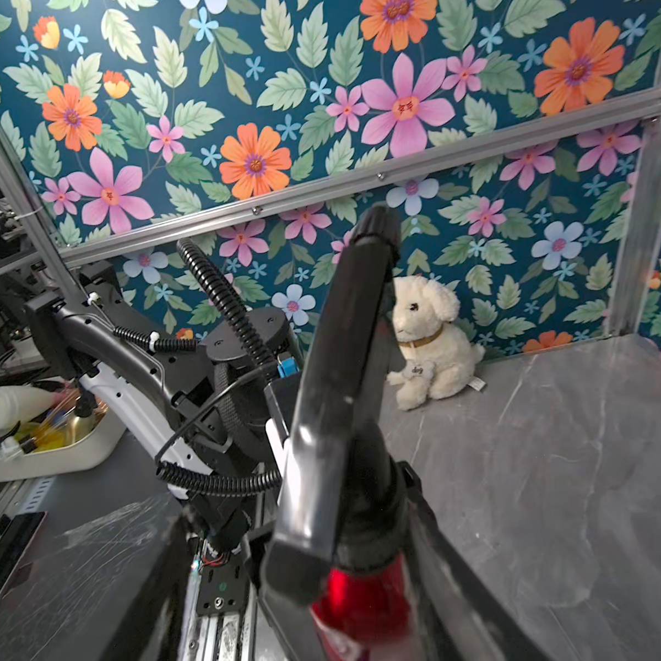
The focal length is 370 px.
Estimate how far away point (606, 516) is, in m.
0.479
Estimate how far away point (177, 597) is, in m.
0.084
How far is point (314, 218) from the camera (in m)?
0.653
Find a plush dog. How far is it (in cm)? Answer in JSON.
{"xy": [439, 352], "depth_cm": 65.3}
